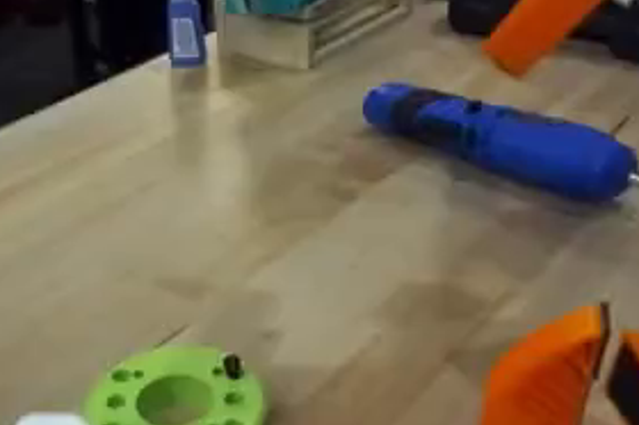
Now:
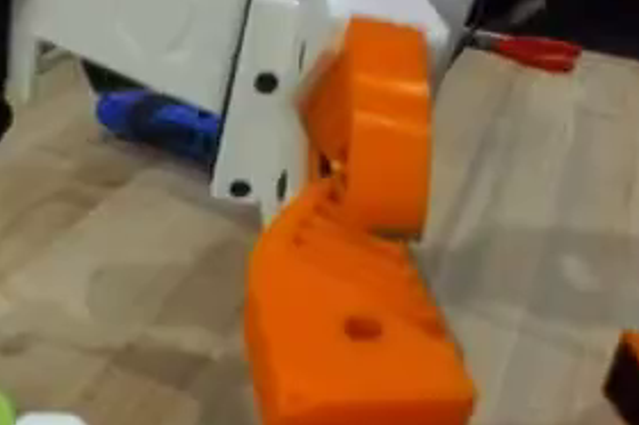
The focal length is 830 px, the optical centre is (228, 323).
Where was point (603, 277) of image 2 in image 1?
out of view
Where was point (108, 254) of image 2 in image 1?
[364, 247]
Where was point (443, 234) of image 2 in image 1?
out of view
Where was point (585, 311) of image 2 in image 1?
out of view
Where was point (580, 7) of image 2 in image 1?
out of view
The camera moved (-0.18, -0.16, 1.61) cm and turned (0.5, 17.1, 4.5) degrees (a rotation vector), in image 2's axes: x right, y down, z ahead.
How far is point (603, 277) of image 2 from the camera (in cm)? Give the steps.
Match in image 1: out of view, so can't triangulate
Estimated depth ≈ 53.9 cm
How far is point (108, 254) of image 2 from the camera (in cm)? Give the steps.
Match in image 1: (364, 247)
Lens distortion: small
With the camera's turn undone = (364, 247) rotated by (-0.5, -17.1, -4.5) degrees = (109, 254)
Parallax in x = 109 − 108 = 1 px, too small to triangulate
Estimated depth ≈ 52.3 cm
